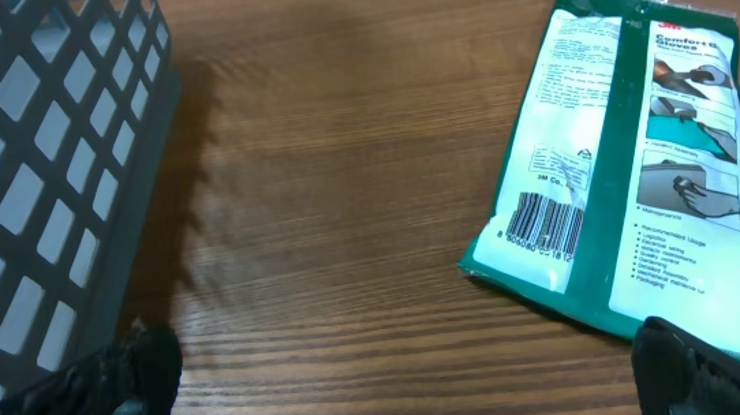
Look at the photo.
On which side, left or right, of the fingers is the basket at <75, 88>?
left

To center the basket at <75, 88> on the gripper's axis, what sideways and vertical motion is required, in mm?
left 157 / up 23

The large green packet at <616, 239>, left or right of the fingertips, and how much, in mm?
right 106

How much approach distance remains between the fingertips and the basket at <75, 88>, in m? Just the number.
0.135

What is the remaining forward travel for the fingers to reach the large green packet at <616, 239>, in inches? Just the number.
4.8

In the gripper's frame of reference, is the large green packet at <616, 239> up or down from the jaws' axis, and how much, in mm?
down 52

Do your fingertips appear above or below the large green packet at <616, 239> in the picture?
below

